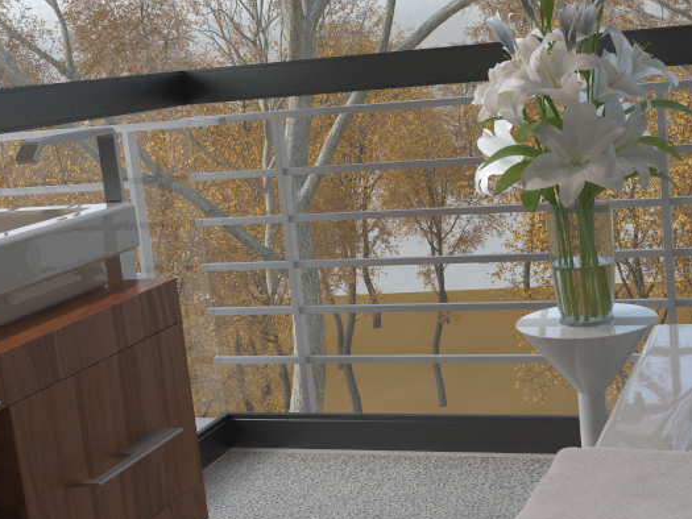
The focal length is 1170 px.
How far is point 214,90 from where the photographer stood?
3.21 metres

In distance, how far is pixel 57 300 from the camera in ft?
6.80

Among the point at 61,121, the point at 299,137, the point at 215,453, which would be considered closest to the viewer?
the point at 61,121

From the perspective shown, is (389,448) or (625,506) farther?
(389,448)

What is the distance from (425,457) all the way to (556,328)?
0.83 m

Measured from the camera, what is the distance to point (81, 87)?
280cm

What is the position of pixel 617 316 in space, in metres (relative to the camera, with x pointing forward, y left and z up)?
(2.49, -0.59, -0.12)

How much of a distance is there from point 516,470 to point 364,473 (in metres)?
0.40

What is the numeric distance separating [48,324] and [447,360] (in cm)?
542

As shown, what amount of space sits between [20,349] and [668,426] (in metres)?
0.98

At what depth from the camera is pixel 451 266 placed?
517 cm

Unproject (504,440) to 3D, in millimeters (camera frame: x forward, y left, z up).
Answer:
(3102, -423, -485)

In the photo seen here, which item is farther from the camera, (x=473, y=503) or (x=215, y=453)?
(x=215, y=453)

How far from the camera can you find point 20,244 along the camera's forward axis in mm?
1911

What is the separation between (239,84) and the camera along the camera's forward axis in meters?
3.18

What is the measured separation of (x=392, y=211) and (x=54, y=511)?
5.72 metres

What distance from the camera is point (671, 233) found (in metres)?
6.27

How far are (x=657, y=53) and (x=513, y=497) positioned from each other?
44.3 inches

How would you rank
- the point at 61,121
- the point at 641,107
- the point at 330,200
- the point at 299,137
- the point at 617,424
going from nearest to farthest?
the point at 617,424, the point at 641,107, the point at 61,121, the point at 299,137, the point at 330,200

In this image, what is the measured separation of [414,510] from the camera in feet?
9.19

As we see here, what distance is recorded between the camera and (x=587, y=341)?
2355mm

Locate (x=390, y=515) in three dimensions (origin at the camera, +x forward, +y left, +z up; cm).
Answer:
(279, -11, -61)

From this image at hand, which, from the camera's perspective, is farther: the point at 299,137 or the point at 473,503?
the point at 299,137
